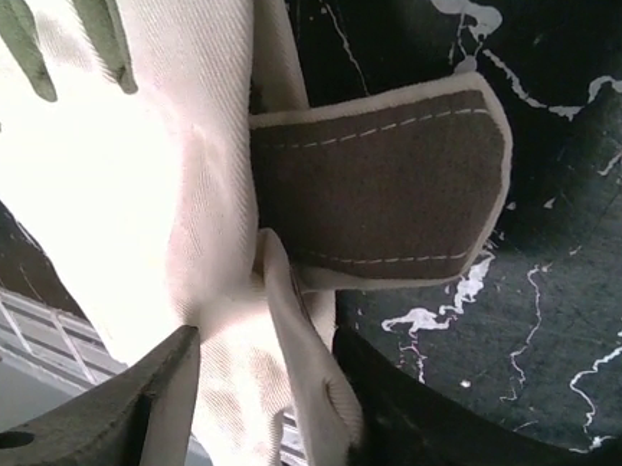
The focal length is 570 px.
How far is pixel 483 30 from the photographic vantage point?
11.4cm

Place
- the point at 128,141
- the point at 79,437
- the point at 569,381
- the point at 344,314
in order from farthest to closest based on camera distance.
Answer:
the point at 344,314 → the point at 569,381 → the point at 128,141 → the point at 79,437

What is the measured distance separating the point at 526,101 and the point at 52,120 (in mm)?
118

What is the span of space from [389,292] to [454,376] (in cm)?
3.8

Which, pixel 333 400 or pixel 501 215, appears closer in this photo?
pixel 333 400

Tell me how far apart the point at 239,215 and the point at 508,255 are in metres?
0.07

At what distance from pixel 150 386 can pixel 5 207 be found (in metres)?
0.19

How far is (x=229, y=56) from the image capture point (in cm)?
10.8

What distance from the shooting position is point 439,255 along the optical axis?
0.12m

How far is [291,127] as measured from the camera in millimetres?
125

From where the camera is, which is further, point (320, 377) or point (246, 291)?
point (246, 291)

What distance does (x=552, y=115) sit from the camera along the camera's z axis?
119 mm

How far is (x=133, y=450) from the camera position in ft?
0.26

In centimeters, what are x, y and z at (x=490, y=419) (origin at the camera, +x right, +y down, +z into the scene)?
(6.1, 6.3, 19.1)

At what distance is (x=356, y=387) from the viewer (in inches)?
4.24

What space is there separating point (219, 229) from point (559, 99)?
0.247 feet

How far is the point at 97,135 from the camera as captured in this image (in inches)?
5.81

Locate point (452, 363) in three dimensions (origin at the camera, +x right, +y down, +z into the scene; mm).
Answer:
(45, 42, 181)

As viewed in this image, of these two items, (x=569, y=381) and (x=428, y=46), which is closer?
(x=428, y=46)

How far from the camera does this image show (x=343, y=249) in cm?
13.5

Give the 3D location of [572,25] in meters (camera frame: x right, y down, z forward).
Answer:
(0.047, -0.038, 0.107)

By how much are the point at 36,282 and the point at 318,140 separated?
0.716ft

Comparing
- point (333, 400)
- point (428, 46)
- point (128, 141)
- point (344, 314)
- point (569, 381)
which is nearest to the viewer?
point (333, 400)
